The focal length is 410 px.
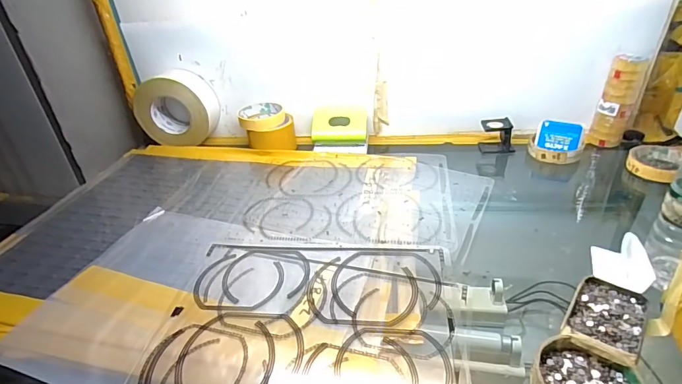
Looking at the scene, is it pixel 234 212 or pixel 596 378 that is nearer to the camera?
pixel 596 378

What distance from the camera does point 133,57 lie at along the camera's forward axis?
76.3cm

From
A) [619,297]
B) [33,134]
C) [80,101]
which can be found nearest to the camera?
[619,297]

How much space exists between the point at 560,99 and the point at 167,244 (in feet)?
2.249

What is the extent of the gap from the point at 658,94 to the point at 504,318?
1.636ft

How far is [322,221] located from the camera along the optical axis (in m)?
0.561

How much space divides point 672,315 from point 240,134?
2.411ft

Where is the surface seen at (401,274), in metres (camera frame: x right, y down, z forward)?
(0.069, 0.093, 0.463)

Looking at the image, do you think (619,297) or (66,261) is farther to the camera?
(66,261)

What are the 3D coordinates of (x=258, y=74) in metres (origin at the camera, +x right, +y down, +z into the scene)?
(-0.158, -0.223, 0.775)

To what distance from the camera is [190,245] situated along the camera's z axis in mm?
534

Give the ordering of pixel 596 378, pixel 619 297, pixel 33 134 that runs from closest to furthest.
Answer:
pixel 596 378, pixel 619 297, pixel 33 134

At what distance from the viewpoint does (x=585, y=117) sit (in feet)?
2.339

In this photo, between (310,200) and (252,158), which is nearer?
(310,200)

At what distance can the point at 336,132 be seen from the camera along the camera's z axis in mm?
736

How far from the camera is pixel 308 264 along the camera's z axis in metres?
0.487

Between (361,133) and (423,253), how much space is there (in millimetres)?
311

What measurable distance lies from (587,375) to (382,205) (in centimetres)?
30.4

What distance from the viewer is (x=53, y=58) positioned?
2.793 feet

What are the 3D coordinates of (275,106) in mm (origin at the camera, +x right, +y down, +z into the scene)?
(-125, -163, 777)

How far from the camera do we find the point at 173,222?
581 millimetres

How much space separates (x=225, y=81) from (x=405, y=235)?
0.479m

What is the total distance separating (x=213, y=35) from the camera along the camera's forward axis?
0.740 meters
